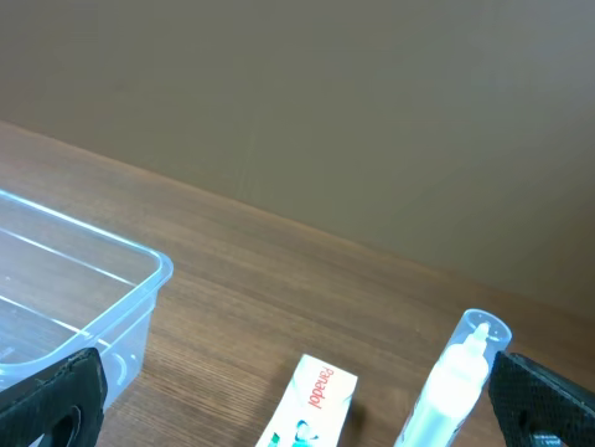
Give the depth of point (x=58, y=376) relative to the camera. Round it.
I'd say 3 in.
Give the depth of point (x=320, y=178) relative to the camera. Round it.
I'd say 24 in.
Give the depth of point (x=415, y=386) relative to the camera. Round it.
I'd say 15 in.
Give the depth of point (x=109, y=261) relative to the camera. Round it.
I'd say 12 in.
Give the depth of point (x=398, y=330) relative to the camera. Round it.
I'd say 18 in.
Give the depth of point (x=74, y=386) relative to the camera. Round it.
I'd say 3 in.
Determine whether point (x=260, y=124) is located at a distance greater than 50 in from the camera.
no
